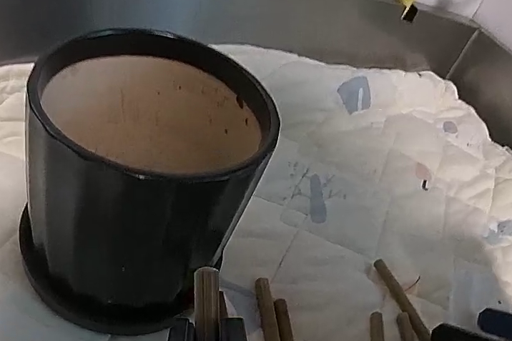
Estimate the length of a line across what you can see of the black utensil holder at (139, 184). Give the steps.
True span ≈ 14.7 cm
Edges: (142, 333), (156, 31)
Span in pixels = sqrt((156 - 142)^2 + (333 - 31)^2) = 302 px
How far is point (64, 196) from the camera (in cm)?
15.2
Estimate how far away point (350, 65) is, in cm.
42.4
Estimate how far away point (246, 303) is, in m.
0.247
